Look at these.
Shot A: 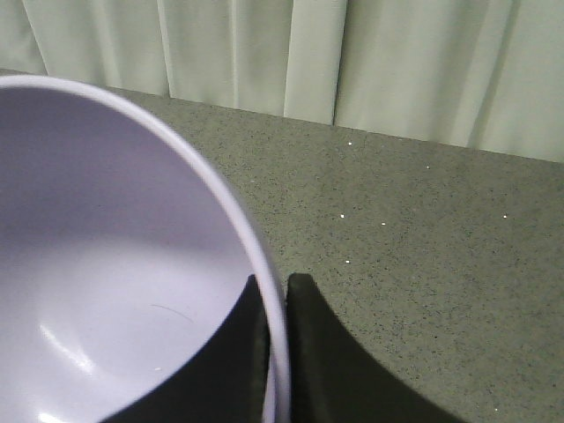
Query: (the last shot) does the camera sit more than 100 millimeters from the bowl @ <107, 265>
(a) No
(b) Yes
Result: b
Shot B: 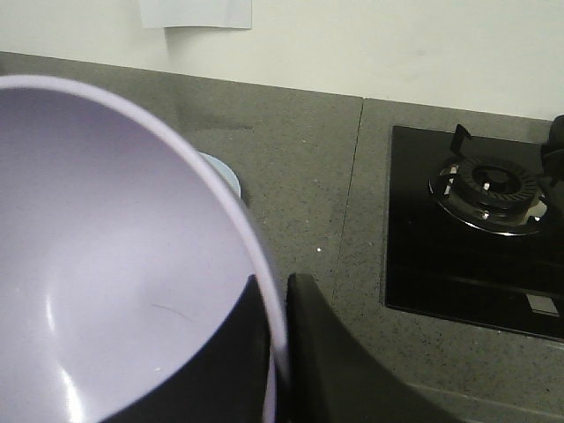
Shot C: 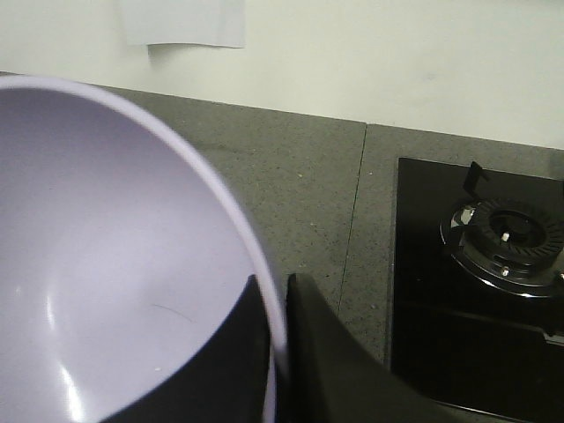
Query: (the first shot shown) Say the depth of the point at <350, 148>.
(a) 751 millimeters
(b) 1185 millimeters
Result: a
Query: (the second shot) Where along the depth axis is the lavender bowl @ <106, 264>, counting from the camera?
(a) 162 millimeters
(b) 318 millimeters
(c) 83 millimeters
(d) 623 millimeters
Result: a
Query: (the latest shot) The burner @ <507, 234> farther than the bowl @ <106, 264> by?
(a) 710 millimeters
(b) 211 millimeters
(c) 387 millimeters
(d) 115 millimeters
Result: c
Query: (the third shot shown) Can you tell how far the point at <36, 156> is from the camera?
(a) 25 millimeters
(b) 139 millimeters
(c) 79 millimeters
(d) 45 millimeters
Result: b
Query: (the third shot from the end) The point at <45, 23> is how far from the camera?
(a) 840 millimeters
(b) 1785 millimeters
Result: a
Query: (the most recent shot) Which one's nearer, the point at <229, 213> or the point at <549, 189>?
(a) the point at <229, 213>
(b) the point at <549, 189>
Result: a
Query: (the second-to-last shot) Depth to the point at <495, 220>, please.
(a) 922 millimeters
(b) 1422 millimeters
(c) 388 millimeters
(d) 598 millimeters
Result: d
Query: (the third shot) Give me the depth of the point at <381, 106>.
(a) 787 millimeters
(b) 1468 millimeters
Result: a
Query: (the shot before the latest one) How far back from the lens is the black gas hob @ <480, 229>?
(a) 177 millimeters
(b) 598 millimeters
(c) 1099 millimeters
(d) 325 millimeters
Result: b
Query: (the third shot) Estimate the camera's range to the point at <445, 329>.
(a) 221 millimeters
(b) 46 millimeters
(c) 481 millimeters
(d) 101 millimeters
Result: c
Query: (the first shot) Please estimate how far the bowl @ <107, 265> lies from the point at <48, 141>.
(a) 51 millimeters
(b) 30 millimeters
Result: a
